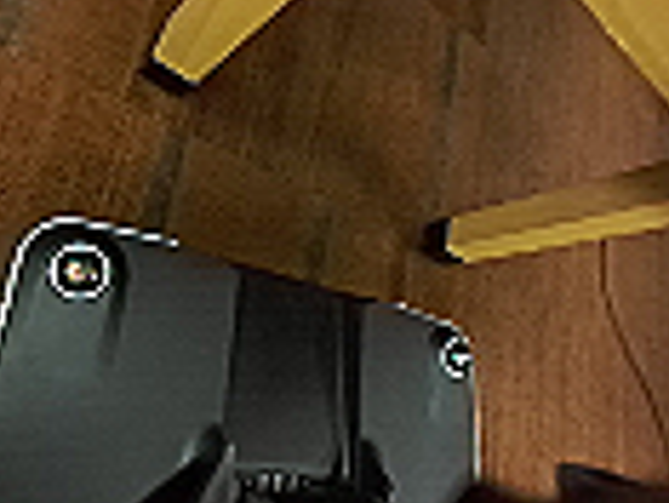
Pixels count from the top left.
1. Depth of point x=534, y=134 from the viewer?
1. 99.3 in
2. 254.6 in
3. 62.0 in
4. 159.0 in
3. 62.0 in
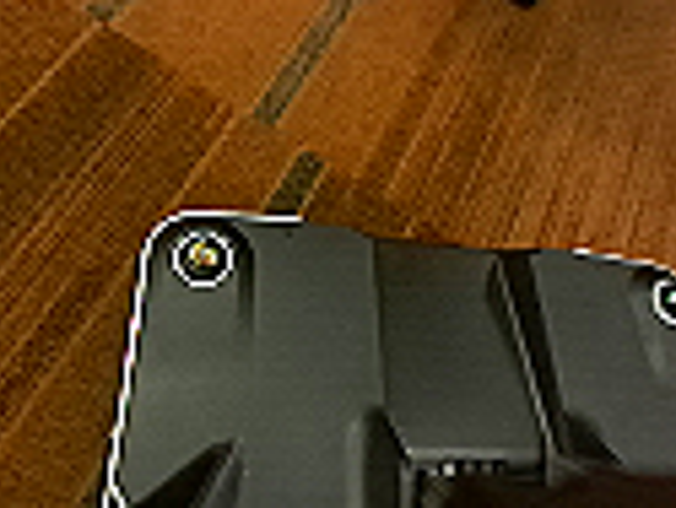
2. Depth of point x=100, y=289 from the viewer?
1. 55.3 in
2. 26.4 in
2. 26.4 in
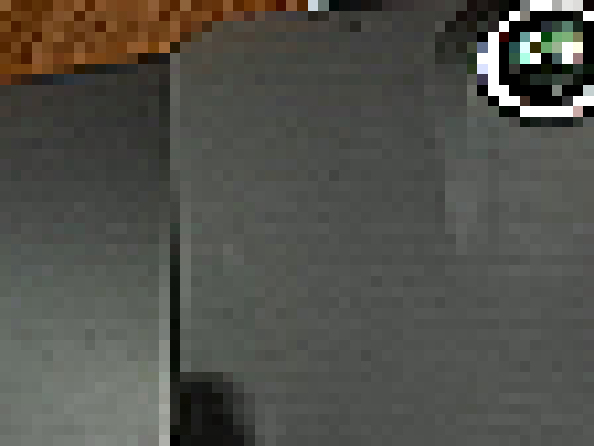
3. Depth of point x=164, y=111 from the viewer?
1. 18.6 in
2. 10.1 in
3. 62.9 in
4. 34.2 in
1. 18.6 in
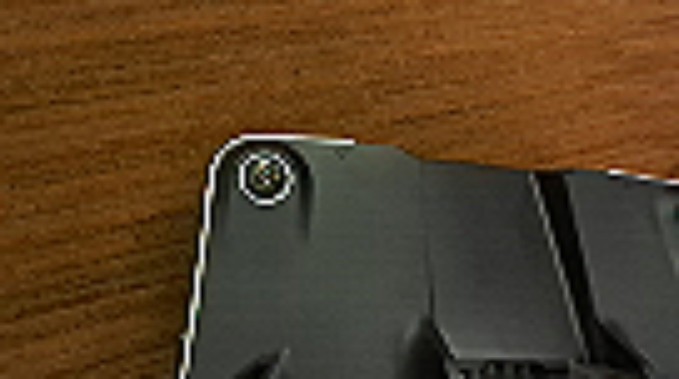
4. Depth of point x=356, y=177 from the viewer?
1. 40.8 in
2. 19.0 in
2. 19.0 in
